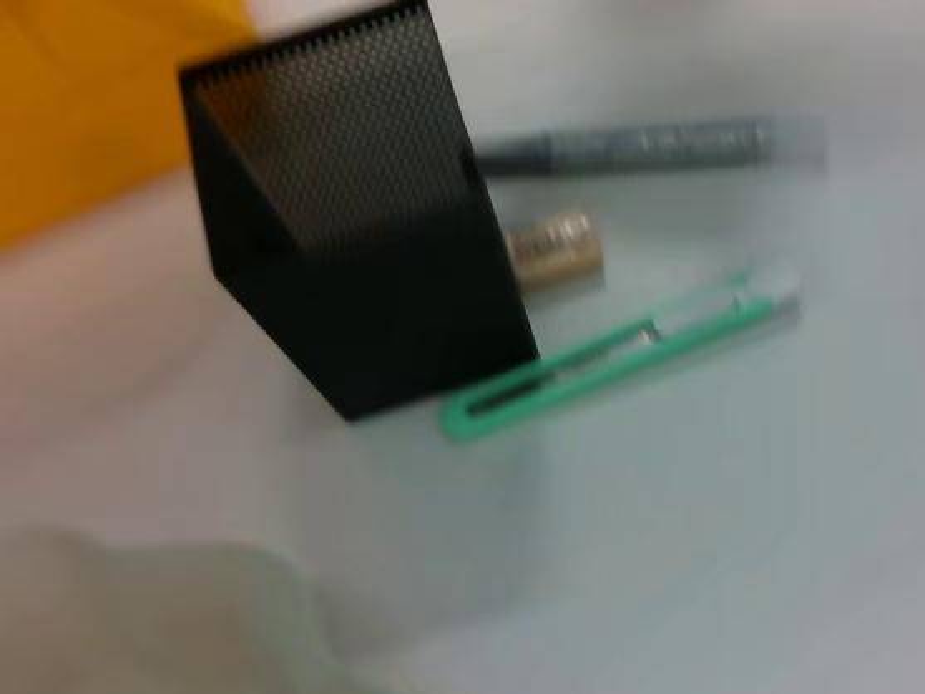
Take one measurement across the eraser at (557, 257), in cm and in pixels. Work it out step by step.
True size ~ 2.5 cm
Endpoints: (545, 219), (565, 282)
Size in pixels = sqrt((565 - 545)**2 + (282 - 219)**2) = 66 px
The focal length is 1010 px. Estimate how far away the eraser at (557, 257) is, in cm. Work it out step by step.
Depth = focal length * true size / size in pixels = 1010 * 2.5 / 66 = 38.3 cm
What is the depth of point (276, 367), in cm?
37.6
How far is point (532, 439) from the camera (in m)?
0.35
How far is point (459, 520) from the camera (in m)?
0.34
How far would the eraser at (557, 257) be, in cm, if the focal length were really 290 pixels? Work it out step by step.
Depth = focal length * true size / size in pixels = 290 * 2.5 / 66 = 11.0 cm
